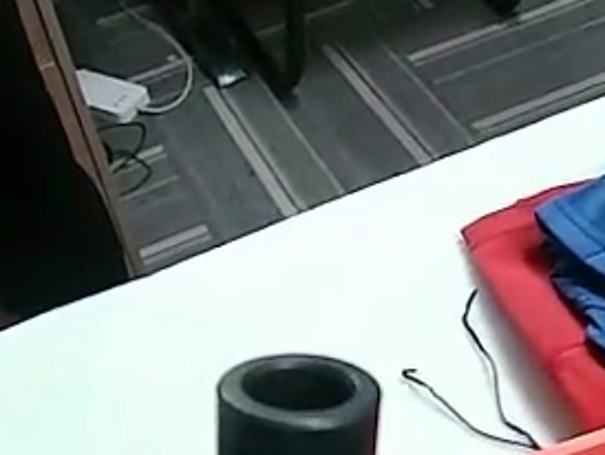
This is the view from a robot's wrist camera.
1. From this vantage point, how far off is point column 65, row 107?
That's 1271 mm.
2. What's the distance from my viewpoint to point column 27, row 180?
About 1042 mm.
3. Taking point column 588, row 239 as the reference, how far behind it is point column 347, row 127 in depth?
Point column 347, row 127 sits 1415 mm further back.
